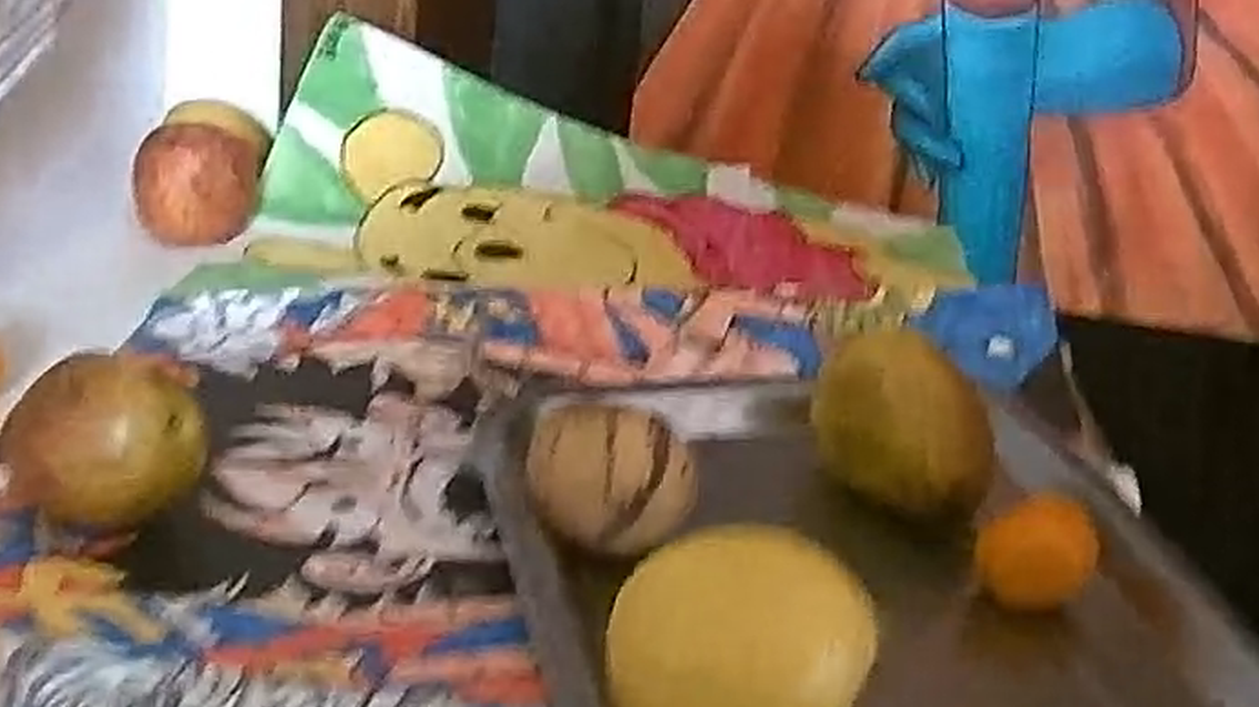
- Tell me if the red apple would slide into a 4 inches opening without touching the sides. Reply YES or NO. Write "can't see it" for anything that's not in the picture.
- YES
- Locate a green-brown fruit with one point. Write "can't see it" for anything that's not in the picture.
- (900, 425)
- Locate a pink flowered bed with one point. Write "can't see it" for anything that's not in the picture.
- can't see it
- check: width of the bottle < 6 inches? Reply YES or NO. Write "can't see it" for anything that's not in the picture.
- can't see it
